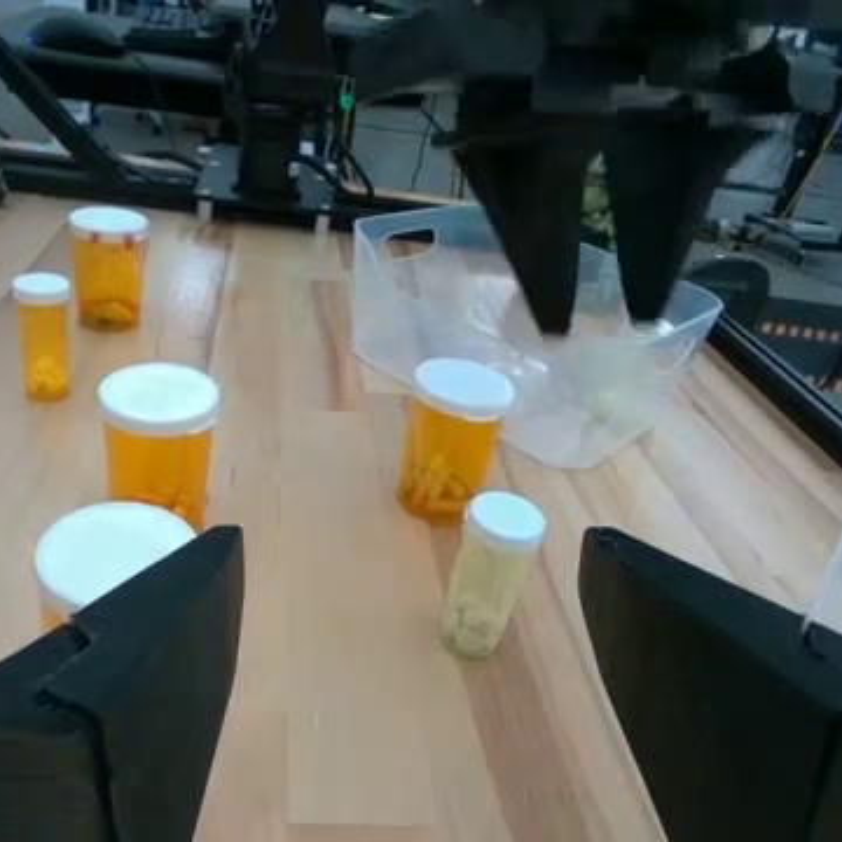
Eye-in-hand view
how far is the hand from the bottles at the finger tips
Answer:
23.3 cm
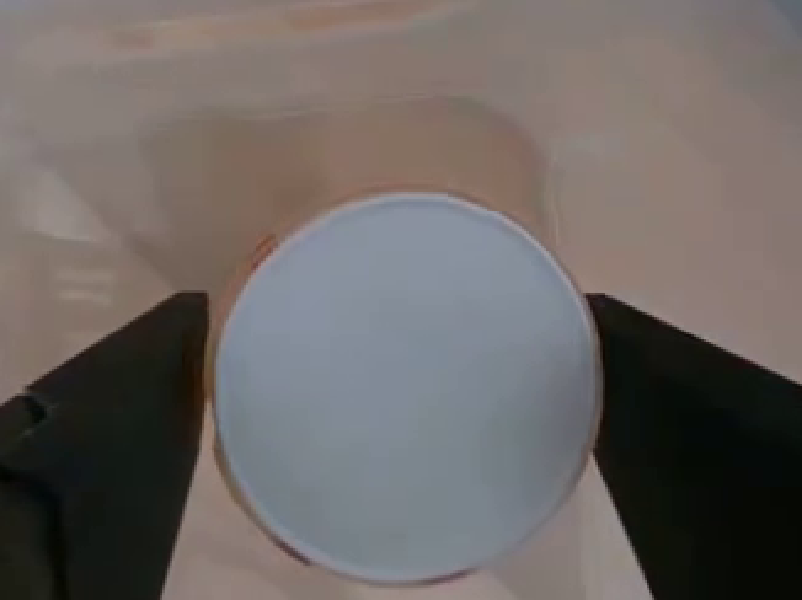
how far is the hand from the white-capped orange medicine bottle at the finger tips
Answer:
2.0 cm
